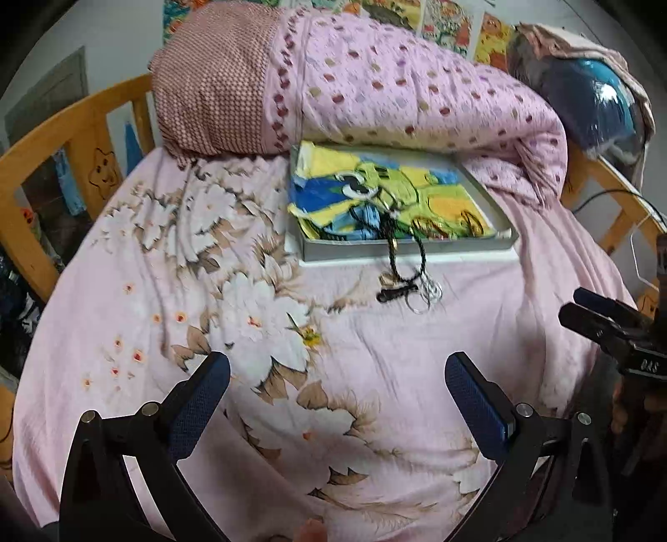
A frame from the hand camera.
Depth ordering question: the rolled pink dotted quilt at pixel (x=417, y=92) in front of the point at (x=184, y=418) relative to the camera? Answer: No.
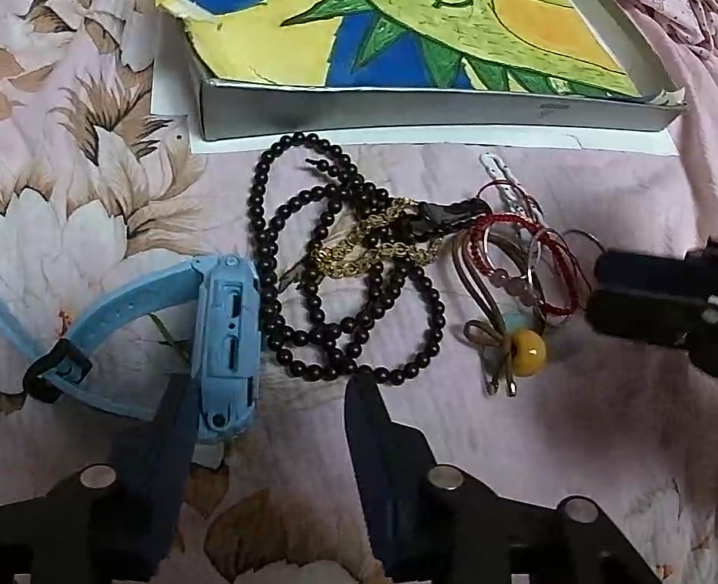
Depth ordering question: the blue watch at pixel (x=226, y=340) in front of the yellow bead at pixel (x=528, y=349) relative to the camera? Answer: Yes.
